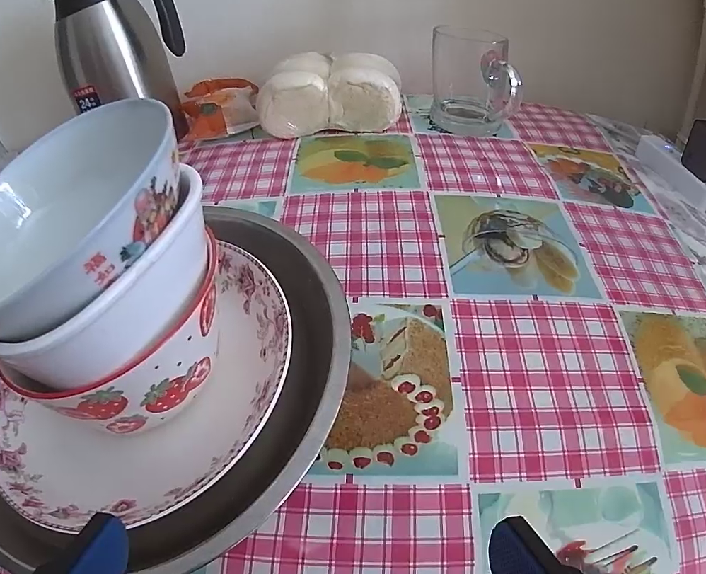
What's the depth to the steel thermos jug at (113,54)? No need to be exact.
Around 38cm
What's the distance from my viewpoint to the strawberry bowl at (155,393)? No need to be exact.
Around 15cm
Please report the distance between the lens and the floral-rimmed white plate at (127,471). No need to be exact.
Around 17cm
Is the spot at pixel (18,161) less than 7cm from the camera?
No
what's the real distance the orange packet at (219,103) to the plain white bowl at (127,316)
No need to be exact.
Around 40cm
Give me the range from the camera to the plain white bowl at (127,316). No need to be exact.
Around 12cm
